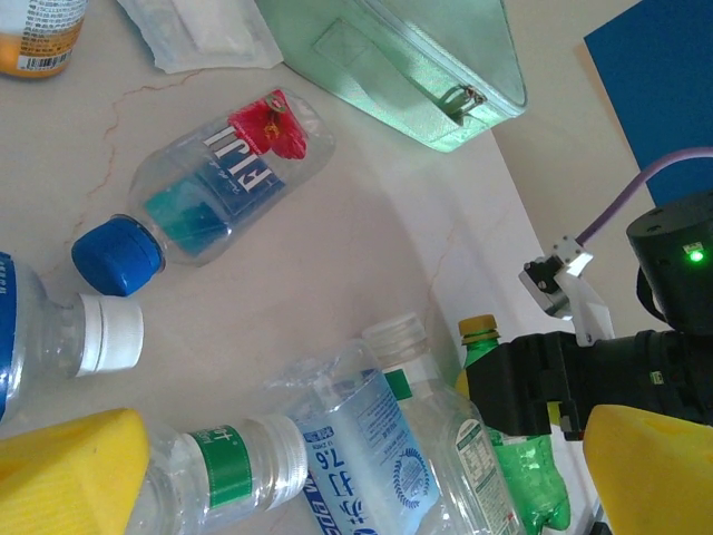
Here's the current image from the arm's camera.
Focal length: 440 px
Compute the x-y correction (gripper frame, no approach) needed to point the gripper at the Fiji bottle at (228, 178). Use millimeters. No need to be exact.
64 mm to the left, 19 mm up

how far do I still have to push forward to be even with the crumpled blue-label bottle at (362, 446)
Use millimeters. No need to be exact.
Approximately 84 mm

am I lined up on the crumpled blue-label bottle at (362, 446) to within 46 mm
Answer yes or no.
No

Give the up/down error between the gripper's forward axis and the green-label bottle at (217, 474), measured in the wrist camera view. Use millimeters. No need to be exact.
76 mm down

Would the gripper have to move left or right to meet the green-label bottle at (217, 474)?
Left

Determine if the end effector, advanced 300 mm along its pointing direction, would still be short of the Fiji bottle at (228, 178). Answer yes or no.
No

